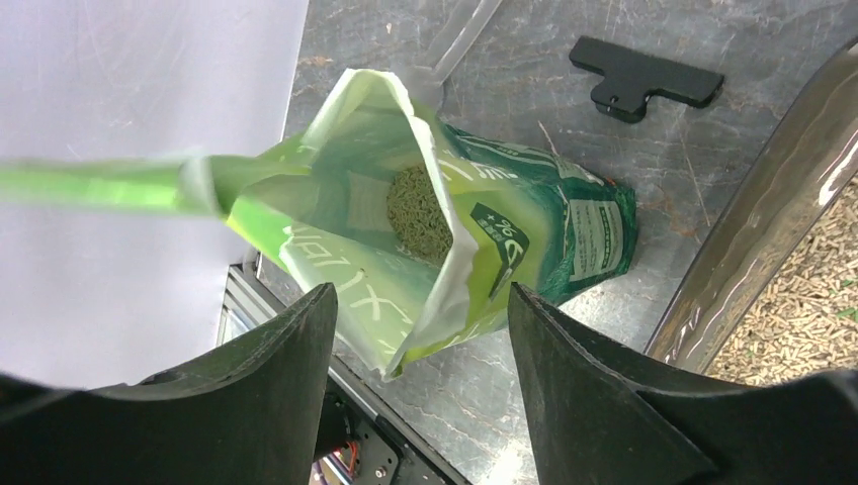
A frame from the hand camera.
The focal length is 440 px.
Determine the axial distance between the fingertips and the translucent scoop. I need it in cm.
Still 30.9cm.

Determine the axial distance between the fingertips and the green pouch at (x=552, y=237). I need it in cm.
Still 4.0cm.

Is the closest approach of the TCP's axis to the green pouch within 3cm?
No

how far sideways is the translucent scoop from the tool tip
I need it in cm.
It's 0.2cm right.

